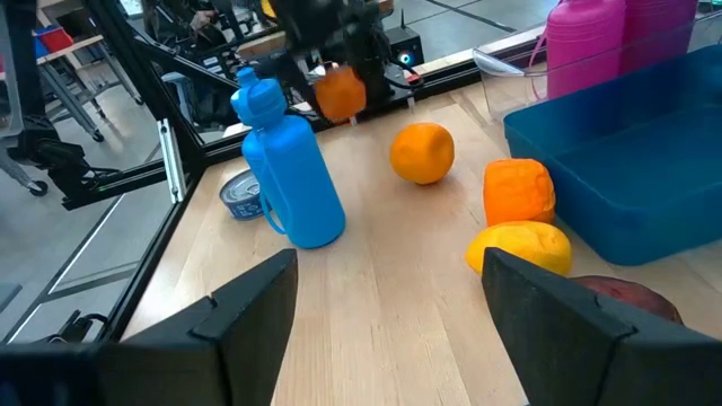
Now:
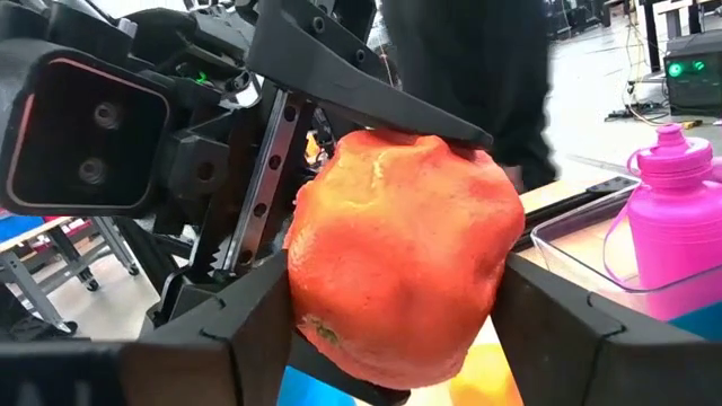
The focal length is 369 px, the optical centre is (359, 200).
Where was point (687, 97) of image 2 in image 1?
out of view
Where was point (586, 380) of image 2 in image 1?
on the gripper
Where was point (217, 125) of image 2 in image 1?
out of view
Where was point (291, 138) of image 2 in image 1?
out of view
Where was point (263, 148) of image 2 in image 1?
out of view
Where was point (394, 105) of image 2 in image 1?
out of view
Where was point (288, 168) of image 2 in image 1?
out of view
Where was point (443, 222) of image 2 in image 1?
out of view
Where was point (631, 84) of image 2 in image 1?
out of view
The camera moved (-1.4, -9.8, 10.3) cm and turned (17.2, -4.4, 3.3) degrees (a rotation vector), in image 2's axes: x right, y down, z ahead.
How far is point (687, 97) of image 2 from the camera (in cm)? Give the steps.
Same point in image 1: out of view, so can't triangulate
Depth ≈ 273.3 cm
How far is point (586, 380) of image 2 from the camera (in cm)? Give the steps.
Same point in image 1: it moves with the camera, so can't triangulate
Depth ≈ 6.5 cm
